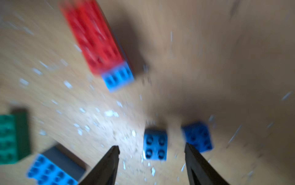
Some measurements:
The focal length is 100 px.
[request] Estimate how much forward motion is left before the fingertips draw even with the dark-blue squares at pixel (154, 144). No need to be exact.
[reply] 1 in
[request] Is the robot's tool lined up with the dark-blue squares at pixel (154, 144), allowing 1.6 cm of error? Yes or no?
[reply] no
